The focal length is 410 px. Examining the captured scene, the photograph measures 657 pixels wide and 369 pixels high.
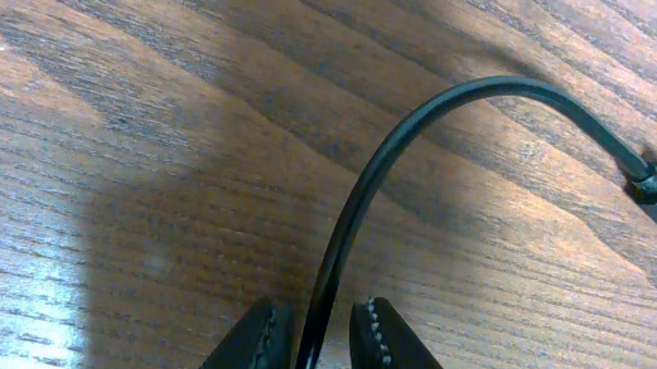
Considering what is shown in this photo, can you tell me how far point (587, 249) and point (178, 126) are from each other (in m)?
0.12

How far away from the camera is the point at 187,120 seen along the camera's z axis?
91 millimetres

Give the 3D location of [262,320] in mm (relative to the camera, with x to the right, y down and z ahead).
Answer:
(-13, 27, 82)

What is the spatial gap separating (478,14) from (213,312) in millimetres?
102

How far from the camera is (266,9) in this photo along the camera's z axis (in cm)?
9.5

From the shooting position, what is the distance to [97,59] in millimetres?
86

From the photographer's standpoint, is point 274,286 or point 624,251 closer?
point 274,286

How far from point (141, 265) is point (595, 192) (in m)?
0.13

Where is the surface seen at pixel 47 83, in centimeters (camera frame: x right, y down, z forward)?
(-5.9, -2.1, 8.3)

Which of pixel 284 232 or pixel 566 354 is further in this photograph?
pixel 566 354

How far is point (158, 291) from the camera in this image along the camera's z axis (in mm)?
91

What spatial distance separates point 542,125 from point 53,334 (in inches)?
5.21

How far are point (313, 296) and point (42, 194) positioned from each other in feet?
0.21

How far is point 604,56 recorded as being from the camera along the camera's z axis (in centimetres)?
12.1

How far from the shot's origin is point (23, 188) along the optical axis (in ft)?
0.27

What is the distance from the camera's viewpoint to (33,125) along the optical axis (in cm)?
8.3

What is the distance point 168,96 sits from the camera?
90 mm

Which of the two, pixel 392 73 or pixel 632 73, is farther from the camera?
pixel 632 73

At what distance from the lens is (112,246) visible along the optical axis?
0.290 ft

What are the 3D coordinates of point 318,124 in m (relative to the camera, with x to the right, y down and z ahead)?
(-0.002, -0.015, 0.099)
